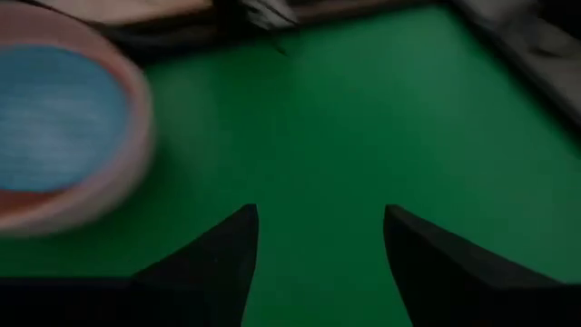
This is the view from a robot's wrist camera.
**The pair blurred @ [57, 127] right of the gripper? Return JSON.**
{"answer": false}

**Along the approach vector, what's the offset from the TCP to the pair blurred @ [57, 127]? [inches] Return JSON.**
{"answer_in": 5.2}

